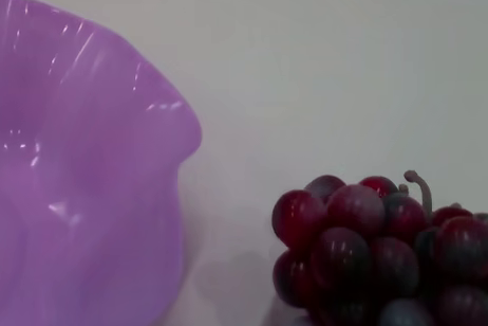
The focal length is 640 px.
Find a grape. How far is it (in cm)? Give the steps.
Location: (404, 261)
Edges: (393, 238), (398, 297)
Span in the image = sqrt((398 - 393)^2 + (297 - 238)^2) = 59 px
Actual span ≈ 1.8 cm
Distance = focal length * actual span / span in the image = 640 * 1.8 / 59 = 19.5 cm
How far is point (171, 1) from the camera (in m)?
0.431
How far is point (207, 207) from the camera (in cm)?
27.8
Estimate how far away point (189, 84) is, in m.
0.353
